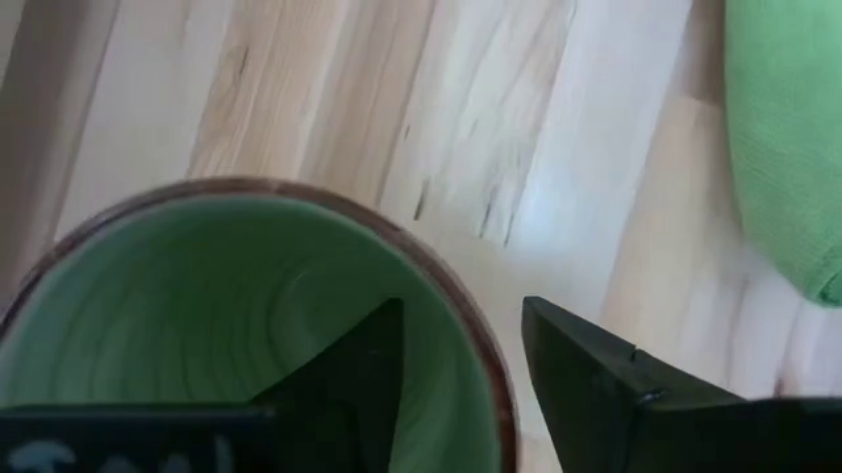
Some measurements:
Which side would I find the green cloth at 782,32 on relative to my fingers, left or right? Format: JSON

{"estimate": "right"}

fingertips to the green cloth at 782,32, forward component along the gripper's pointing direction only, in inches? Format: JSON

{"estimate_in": 2.7}

